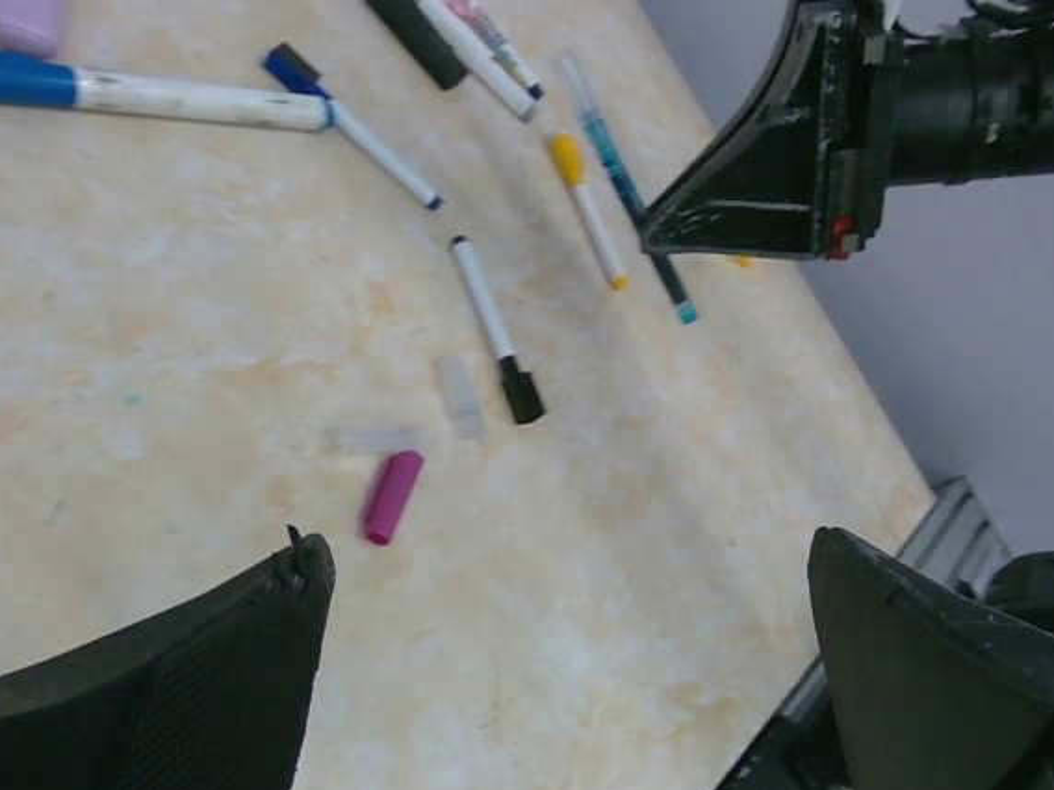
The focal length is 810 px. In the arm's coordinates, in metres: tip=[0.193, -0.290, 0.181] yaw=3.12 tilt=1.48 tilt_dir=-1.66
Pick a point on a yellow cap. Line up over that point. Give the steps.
Yellow cap: at (565, 147)
Spot straight below the gripper: (253, 731)
Offset right in the picture ~ 0.104 m
Offset up in the picture ~ 0.371 m
Picture right, in the arm's axes = (cos(yaw), sin(yaw)) = (cos(3.12), sin(3.12)) = (-1.000, 0.022)
Picture up, in the arm's axes = (-sin(yaw), cos(yaw)) = (-0.022, -1.000)
Move = offset right * picture right + offset up * picture up = 0.104 * (-1.000, 0.022) + 0.371 * (-0.022, -1.000) = (-0.112, -0.369) m
New position = tip + move = (0.193, -0.290) + (-0.112, -0.369) = (0.081, -0.659) m
Length of the move = sqrt((-0.112)**2 + (-0.369)**2) = 0.386 m
Already lined up (within 0.02 m)? 0.386 >= 0.02, so no
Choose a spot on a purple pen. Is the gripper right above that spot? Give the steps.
Purple pen: at (28, 38)
Spot straight below the gripper: (253, 731)
Offset right in the picture ~ -0.145 m
Offset up in the picture ~ 0.221 m
Picture right, in the arm's axes = (cos(yaw), sin(yaw)) = (cos(3.12), sin(3.12)) = (-1.000, 0.022)
Picture up, in the arm's axes = (-sin(yaw), cos(yaw)) = (-0.022, -1.000)
Move = offset right * picture right + offset up * picture up = -0.145 * (-1.000, 0.022) + 0.221 * (-0.022, -1.000) = (0.140, -0.224) m
New position = tip + move = (0.193, -0.290) + (0.140, -0.224) = (0.333, -0.514) m
Length of the move = sqrt(0.140**2 + (-0.224)**2) = 0.264 m
Lined up (within 0.02 m)? 0.264 >= 0.02, so no
